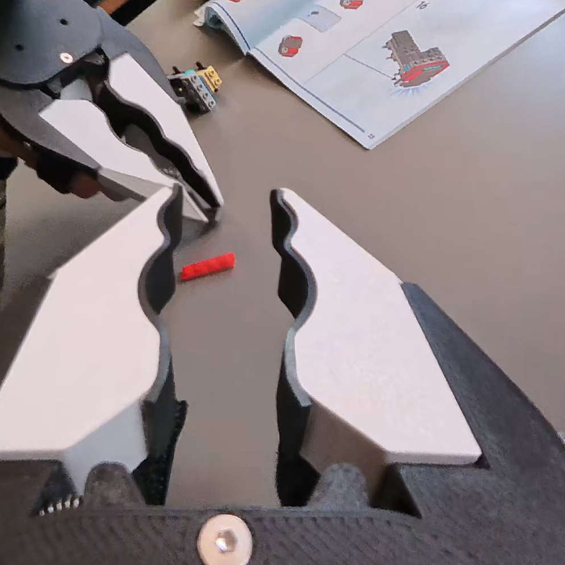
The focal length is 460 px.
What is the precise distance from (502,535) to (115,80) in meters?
0.25

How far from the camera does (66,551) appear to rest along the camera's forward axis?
51mm

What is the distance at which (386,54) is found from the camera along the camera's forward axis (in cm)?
27.8

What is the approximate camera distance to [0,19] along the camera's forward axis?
20.2 centimetres

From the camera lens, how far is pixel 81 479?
2.56 inches

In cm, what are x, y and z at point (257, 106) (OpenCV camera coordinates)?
(-2.0, -12.7, 31.4)

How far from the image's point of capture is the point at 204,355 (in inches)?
8.36

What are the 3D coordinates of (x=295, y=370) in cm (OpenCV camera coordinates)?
(0.1, 1.4, 7.9)

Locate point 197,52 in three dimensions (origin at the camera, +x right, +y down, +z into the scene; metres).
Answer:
(-0.087, -0.229, 0.423)

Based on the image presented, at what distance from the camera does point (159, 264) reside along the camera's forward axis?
10.0cm

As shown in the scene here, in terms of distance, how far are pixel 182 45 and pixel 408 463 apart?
0.49m

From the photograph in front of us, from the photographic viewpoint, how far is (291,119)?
286 mm

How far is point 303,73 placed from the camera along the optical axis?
306 millimetres

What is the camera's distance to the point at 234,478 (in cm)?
17.5
